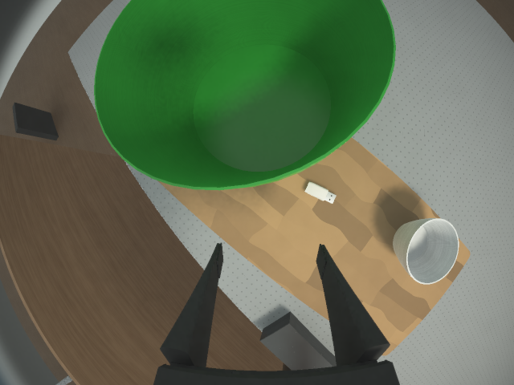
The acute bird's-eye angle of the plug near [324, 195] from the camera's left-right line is 25°.
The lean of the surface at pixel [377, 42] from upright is 4°.
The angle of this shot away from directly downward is 10°.
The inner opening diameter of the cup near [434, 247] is 7.3 centimeters.
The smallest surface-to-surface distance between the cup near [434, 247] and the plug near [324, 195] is 9.6 centimeters.
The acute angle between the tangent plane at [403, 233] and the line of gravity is 10°.
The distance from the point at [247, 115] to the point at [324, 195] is 14.5 centimeters.
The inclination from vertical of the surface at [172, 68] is 10°.
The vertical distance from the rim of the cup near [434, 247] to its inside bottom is 6.1 centimeters.
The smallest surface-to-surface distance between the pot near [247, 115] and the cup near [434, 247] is 13.1 centimeters.
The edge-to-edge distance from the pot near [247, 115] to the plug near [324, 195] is 2.8 centimeters.
